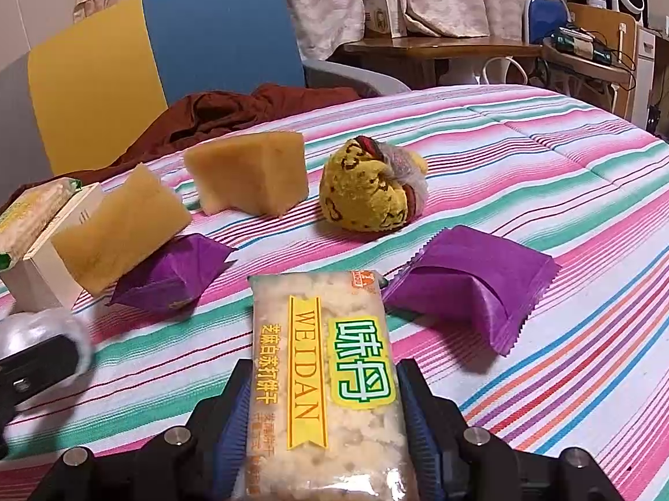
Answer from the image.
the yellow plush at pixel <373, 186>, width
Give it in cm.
6.1 cm
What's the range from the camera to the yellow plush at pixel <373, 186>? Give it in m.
0.177 m
